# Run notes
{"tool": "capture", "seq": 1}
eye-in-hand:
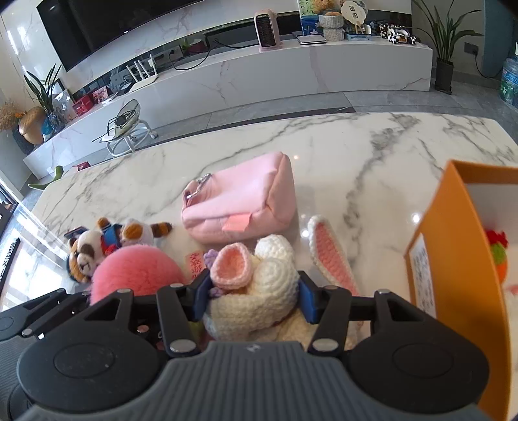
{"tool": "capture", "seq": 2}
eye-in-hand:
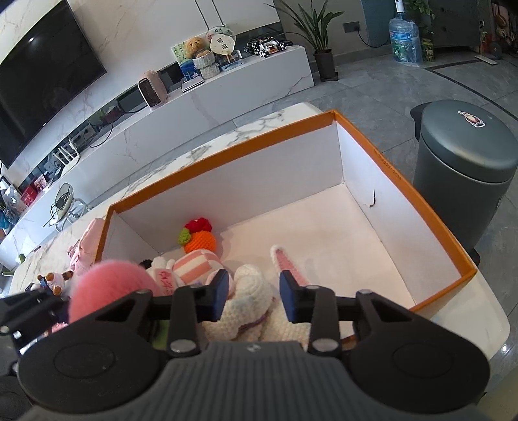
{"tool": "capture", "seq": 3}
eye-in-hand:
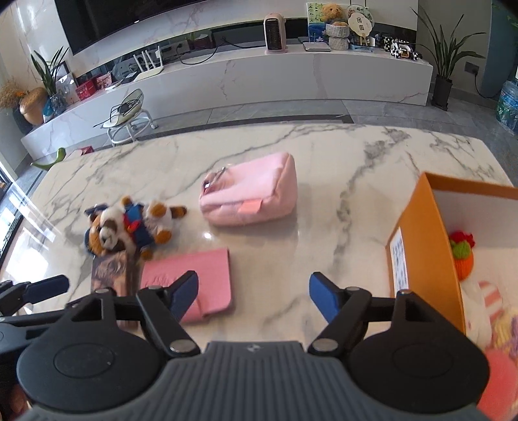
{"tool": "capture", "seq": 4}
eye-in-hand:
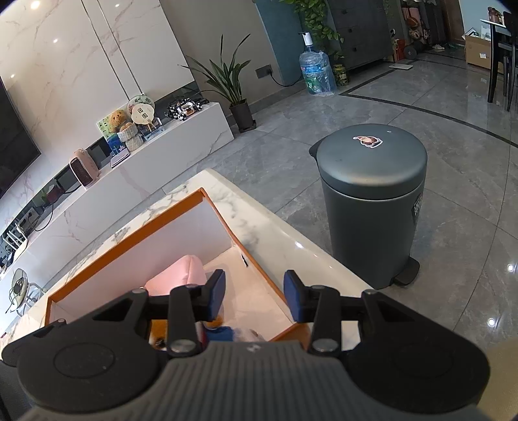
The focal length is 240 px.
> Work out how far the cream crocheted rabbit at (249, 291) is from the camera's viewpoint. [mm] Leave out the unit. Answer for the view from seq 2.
181
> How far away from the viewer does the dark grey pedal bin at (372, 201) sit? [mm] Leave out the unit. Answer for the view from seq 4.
408
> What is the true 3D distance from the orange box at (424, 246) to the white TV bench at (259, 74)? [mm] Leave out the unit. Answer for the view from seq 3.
1334
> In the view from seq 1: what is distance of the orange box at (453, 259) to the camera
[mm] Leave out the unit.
104
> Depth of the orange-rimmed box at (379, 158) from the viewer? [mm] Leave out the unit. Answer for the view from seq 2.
178
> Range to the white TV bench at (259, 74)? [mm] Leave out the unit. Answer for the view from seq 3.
1195
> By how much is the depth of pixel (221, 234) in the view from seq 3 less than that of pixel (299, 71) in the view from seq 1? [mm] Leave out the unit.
838
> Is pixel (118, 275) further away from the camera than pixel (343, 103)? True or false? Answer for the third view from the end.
False.
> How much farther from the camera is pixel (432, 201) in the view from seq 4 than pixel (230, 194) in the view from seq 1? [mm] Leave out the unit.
533
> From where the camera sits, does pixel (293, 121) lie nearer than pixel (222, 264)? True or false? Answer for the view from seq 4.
False.
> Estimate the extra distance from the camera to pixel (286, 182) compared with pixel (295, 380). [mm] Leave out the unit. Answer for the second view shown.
251
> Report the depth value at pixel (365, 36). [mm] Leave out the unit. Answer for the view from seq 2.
1467
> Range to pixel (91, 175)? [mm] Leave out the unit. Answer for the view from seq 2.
1386
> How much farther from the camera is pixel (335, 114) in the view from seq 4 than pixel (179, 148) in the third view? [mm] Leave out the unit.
1083
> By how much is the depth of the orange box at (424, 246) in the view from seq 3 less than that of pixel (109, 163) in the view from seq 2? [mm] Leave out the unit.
1233
